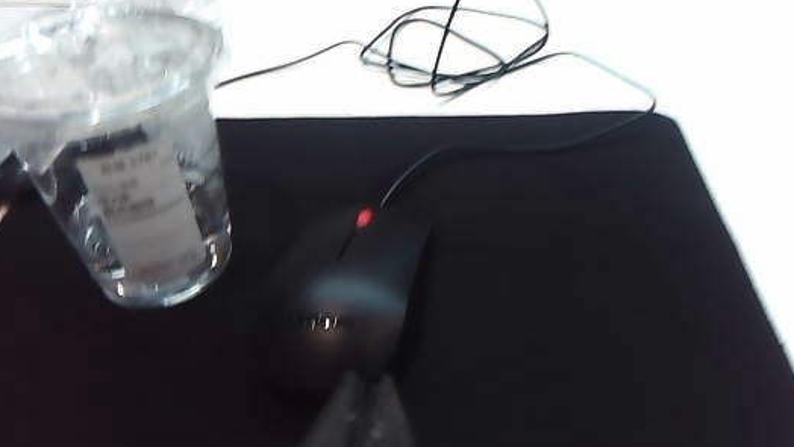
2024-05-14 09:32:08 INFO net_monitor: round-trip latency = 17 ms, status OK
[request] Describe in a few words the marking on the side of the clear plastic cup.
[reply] A white label with dark printed text
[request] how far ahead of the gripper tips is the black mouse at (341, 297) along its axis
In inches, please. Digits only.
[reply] 5.1
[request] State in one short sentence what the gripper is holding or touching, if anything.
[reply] The gripper's closed tips are at the rear of the black mouse, perhaps touching it, but they aren't gripping anything.
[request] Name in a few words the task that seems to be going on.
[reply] Reaching for or pushing a computer mouse
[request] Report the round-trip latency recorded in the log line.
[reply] 17 ms
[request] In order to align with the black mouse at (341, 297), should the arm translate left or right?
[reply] left
